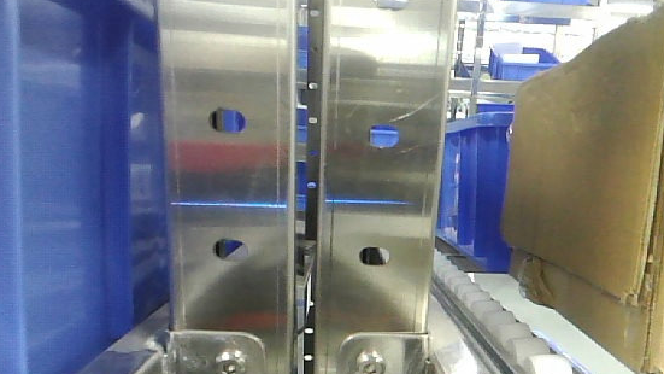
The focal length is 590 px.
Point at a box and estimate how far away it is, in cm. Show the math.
Pixel: (635, 227)
Endpoints: (633, 21), (633, 368)
Size in the image = 368 - 21 = 347 px
Physical size ≈ 18.8 cm
Distance from the camera = focal length × physical size / size in the image = 590 × 18.8 / 347 = 32.0 cm
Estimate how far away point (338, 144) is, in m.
0.223
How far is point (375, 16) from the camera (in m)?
0.222
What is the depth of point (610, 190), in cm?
35.1
